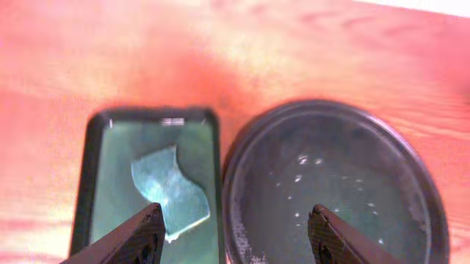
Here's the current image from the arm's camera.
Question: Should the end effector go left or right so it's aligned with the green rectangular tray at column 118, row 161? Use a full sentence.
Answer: The green rectangular tray at column 118, row 161 is positioned to the gripper's left.

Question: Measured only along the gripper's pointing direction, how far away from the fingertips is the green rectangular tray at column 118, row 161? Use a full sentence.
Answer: Along the tool axis, the green rectangular tray at column 118, row 161 sits beyond the tool tip by 231 millimeters.

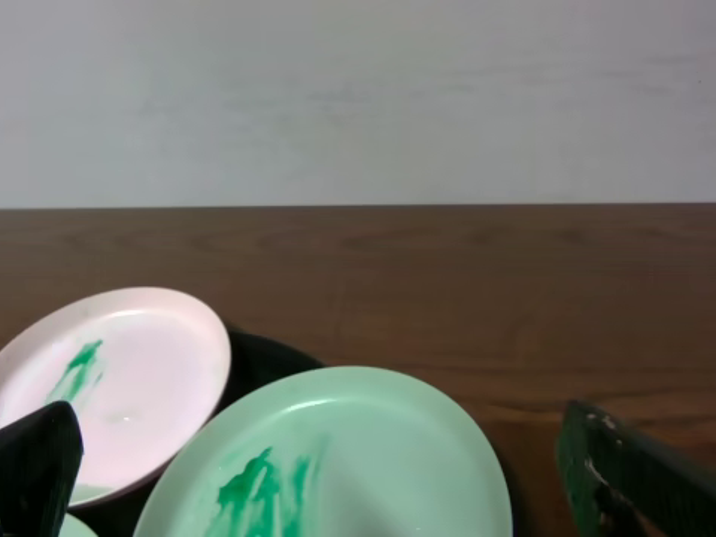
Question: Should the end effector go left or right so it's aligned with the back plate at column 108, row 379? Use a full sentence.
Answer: The back plate at column 108, row 379 is positioned to the gripper's left.

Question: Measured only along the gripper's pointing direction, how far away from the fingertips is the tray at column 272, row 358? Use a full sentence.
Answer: Along the tool axis, the tray at column 272, row 358 sits beyond the tool tip by 246 millimeters.

